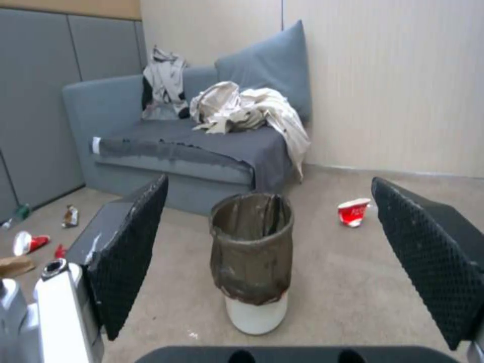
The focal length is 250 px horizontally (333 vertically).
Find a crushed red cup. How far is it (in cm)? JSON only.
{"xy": [352, 210], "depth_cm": 112.7}
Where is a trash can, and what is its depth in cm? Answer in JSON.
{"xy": [251, 225], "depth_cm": 86.1}
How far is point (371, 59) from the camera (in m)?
1.455
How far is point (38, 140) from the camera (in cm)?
163.8
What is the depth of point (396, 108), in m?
1.464
